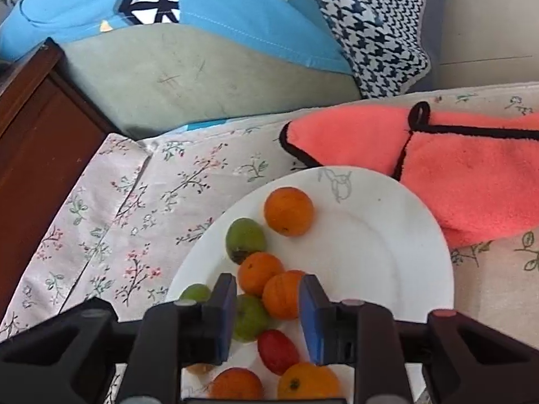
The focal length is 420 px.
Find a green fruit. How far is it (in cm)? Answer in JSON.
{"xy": [245, 238], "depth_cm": 27.8}
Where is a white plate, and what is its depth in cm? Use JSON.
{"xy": [374, 245], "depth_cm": 24.1}
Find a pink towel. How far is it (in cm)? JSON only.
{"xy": [489, 176], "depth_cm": 20.6}
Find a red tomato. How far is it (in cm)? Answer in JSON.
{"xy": [276, 349], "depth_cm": 21.7}
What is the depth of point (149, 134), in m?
0.531
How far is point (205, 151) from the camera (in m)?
0.426
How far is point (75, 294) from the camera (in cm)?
39.6
